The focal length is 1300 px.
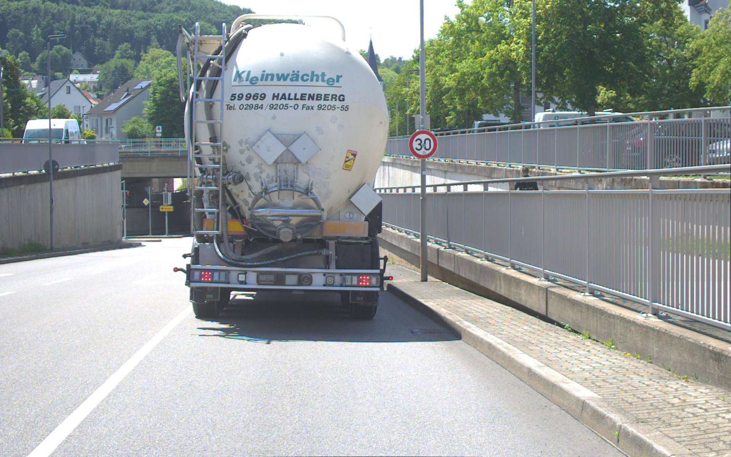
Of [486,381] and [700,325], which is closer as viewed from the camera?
[700,325]

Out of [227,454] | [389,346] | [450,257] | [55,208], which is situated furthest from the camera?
[55,208]

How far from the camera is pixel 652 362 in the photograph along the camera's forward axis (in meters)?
11.2

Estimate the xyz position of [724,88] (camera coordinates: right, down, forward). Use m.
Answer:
(17.35, -6.43, 62.64)

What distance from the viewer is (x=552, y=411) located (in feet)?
31.9

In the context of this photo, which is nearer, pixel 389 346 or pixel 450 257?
pixel 389 346

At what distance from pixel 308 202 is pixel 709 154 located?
11.1 meters

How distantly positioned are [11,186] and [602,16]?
19.6 metres

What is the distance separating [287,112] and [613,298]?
4.33 m

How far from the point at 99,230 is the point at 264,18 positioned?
47.0 metres

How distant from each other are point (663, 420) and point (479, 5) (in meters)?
47.9

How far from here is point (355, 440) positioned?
842cm

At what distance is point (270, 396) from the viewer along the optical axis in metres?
10.4

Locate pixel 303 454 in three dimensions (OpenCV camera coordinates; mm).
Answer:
(-362, 1391, 7919)

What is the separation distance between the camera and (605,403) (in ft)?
30.0

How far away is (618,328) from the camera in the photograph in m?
12.4

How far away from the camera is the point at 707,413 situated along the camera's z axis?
332 inches

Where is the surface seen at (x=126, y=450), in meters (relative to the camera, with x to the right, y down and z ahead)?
(-1.45, 1.38, 8.01)

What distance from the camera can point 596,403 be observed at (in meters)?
9.26

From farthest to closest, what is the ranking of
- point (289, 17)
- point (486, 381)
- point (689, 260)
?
point (289, 17) > point (486, 381) > point (689, 260)

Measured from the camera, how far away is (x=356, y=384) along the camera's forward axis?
11.2 metres

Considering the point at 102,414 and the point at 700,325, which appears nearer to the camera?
the point at 102,414

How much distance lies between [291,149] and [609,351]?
15.6 feet
